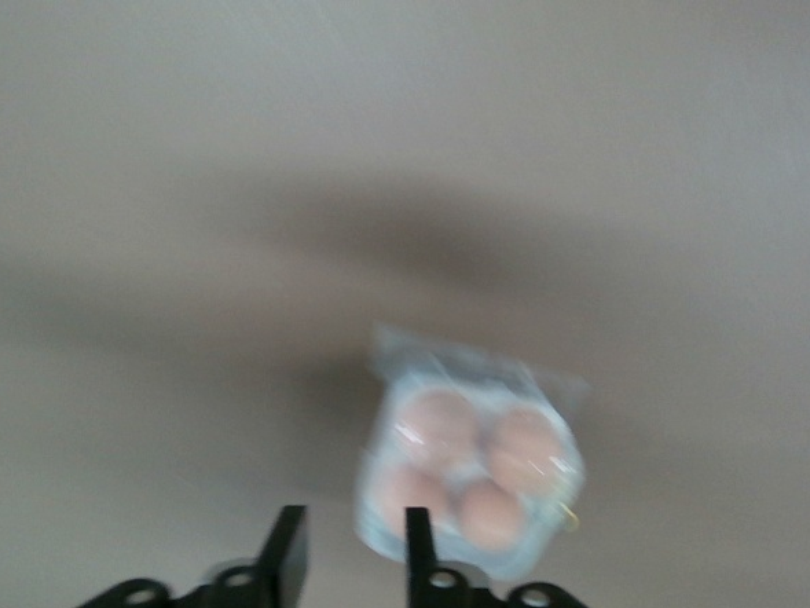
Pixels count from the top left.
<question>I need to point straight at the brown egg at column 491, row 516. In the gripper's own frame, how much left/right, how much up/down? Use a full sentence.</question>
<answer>The alignment correction needed for the brown egg at column 491, row 516 in the tool frame is 6.7 cm right and 4.7 cm down.</answer>
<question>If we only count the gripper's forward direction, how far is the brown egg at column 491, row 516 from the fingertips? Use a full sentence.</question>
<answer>For the fingertips to be even with the brown egg at column 491, row 516, the arm must advance 12.3 cm.</answer>
